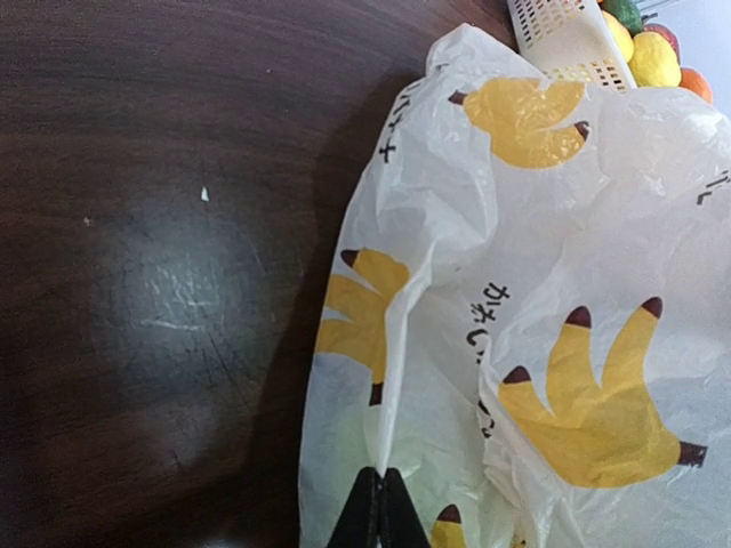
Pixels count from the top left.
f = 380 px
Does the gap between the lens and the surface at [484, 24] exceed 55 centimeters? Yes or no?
No
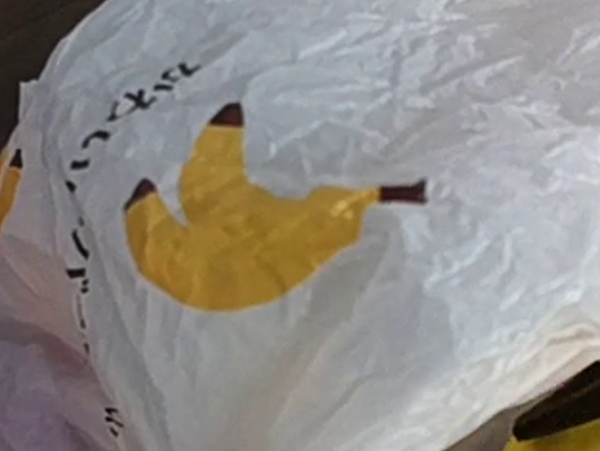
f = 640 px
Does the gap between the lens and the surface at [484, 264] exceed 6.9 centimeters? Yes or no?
Yes
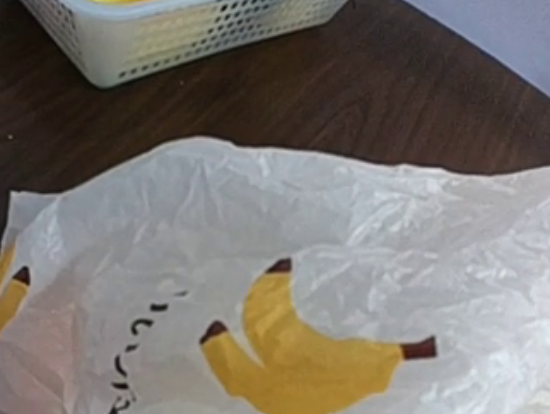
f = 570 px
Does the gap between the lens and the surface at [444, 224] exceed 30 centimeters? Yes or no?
No
